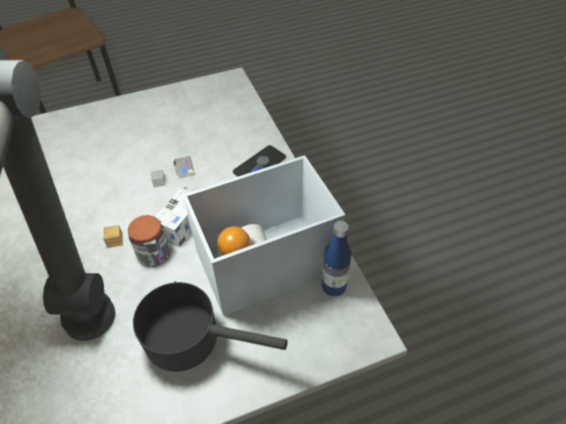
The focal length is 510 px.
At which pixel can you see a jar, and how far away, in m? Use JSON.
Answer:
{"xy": [149, 240], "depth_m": 1.184}

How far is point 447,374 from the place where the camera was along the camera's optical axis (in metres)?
1.840

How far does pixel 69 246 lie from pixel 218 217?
0.354m

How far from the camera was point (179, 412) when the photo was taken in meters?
1.034

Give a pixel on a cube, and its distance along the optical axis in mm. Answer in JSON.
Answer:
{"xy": [113, 236], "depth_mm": 1279}

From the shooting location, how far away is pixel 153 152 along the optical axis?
1534 mm

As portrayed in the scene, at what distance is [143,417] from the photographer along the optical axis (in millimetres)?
1030

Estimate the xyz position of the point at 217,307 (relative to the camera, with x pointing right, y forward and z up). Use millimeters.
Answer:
(-153, 1189, -225)

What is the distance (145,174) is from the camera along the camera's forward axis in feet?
4.836

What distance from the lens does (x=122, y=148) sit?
1546 millimetres

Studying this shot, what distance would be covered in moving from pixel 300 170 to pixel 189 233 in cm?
34.0

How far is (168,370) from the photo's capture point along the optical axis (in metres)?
1.089

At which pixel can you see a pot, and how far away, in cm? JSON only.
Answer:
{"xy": [184, 324], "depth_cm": 115.8}

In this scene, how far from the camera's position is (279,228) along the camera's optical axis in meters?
1.335

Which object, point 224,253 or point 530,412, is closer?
point 224,253

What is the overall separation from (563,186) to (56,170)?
221.7 cm

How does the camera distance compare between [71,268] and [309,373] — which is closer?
[71,268]

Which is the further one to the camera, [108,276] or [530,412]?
[530,412]

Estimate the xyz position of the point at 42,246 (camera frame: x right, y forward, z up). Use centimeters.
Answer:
(-45.5, 96.1, -6.5)

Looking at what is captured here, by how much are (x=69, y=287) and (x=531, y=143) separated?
2.398m
